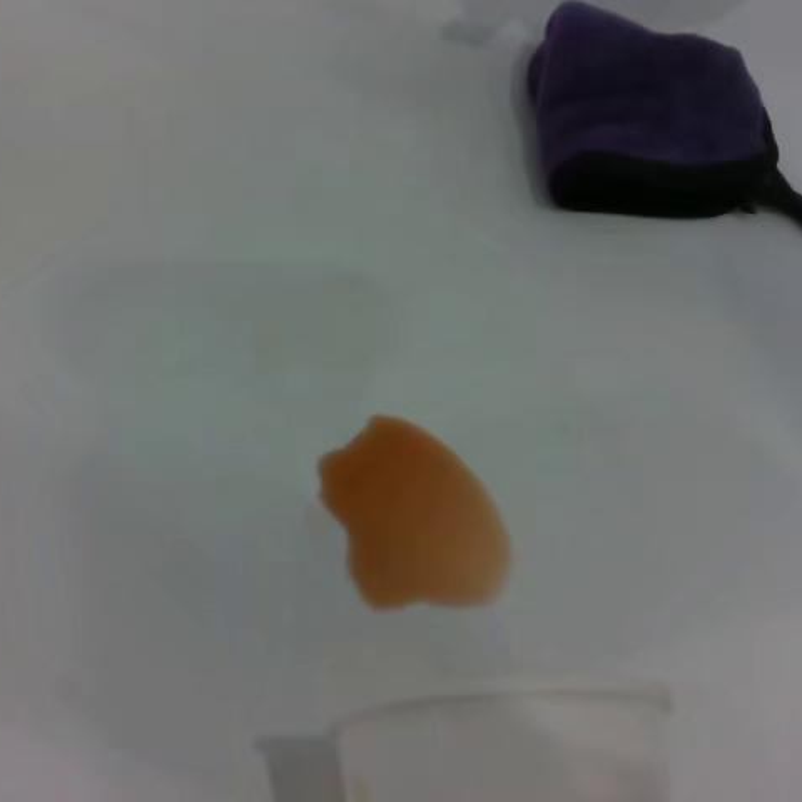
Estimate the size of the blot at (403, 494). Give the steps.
Physical size ≈ 6.2 cm
Endpoints: (370, 418), (450, 604)
Size in pixels = √((450 - 370)² + (604 - 418)²) = 202 px
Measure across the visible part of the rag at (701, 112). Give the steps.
Physical size ≈ 6.7 cm
Endpoints: (682, 217), (714, 41)
Size in pixels = √((714 - 682)² + (217 - 41)²) = 179 px
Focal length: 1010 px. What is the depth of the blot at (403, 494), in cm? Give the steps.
Depth = focal length × physical size / size in pixels = 1010 × 6.2 / 202 = 31.0 cm
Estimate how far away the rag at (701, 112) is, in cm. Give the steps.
Depth = focal length × physical size / size in pixels = 1010 × 6.7 / 179 = 37.8 cm
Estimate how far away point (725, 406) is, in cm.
34.5
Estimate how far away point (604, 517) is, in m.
0.309
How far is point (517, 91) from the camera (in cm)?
42.4
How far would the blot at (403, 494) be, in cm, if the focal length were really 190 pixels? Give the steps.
Depth = focal length × physical size / size in pixels = 190 × 6.2 / 202 = 5.8 cm
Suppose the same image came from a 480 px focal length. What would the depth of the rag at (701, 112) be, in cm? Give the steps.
Depth = focal length × physical size / size in pixels = 480 × 6.7 / 179 = 18.0 cm
